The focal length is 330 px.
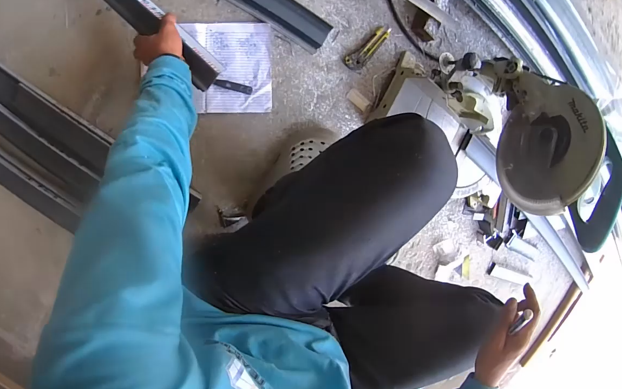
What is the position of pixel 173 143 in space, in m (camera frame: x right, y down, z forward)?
(-0.159, -0.059, 0.361)

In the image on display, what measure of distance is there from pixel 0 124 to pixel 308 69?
742mm

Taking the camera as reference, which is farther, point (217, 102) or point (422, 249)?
point (422, 249)

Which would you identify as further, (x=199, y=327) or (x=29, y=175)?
(x=29, y=175)

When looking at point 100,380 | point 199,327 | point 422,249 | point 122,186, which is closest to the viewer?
point 100,380

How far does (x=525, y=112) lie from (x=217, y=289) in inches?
26.60

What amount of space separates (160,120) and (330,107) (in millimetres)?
456

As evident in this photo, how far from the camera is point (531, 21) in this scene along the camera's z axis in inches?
29.52

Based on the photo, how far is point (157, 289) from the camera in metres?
0.21

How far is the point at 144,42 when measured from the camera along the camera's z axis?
48.2cm

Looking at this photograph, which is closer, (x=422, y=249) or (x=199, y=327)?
(x=199, y=327)

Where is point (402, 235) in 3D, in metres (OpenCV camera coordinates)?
(0.108, 0.048, 0.377)

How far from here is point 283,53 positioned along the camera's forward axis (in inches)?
26.58

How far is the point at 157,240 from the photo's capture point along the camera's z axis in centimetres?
24.9

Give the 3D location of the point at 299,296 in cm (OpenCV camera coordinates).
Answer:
(-1.0, 12.6, 40.0)

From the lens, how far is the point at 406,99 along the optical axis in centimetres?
70.6

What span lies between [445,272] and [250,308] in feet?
2.53

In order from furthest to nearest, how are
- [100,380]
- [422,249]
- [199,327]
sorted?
[422,249], [199,327], [100,380]

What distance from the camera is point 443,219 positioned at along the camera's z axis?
3.032 ft

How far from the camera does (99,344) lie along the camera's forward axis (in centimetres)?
14.9

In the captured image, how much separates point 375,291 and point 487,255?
0.60 meters

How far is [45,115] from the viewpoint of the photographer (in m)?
0.54

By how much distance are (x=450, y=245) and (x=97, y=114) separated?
103.4 centimetres
